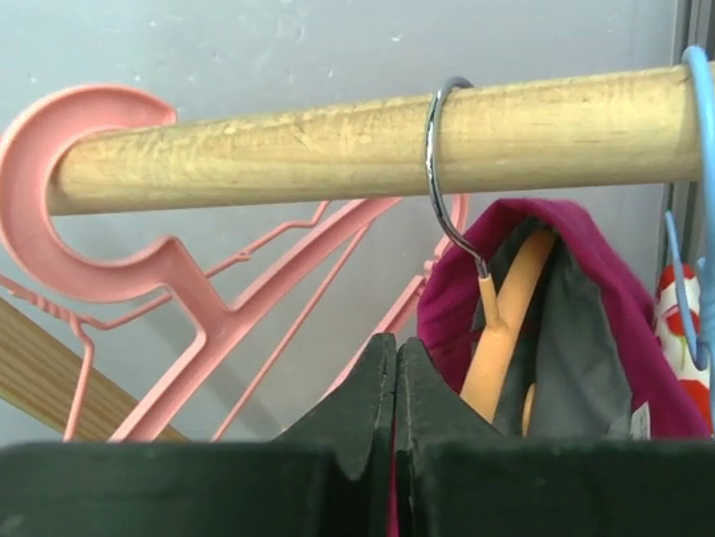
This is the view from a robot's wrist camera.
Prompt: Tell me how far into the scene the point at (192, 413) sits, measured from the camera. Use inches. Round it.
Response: approx. 28 in

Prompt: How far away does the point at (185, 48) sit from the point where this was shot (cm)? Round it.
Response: approx. 44 cm

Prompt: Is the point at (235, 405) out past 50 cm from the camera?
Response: yes

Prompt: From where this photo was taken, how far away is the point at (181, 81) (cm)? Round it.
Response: approx. 46 cm

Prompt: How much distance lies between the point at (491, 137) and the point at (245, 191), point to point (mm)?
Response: approx. 77 mm

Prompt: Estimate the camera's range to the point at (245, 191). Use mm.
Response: approx. 178 mm

